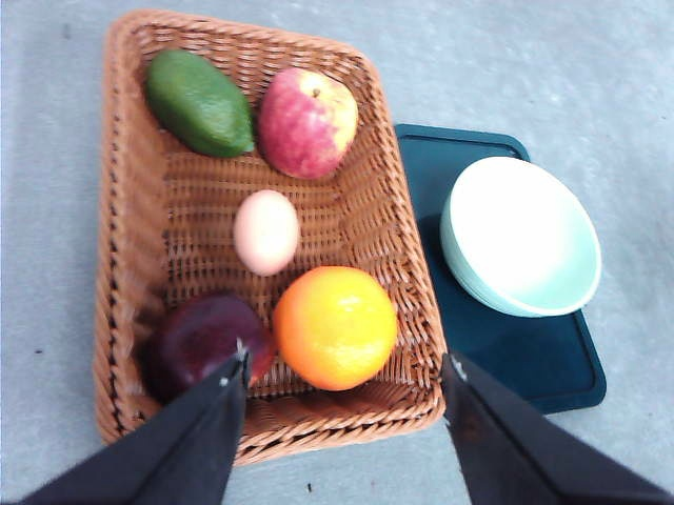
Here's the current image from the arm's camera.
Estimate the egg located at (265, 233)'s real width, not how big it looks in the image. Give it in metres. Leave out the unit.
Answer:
0.044
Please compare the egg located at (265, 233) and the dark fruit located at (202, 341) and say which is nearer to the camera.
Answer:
dark fruit
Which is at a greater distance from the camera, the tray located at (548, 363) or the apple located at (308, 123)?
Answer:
tray
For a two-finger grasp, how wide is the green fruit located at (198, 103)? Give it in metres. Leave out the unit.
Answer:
0.056
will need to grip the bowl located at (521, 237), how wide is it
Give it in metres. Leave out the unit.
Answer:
0.137
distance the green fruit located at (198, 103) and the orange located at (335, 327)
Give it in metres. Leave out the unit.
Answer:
0.175
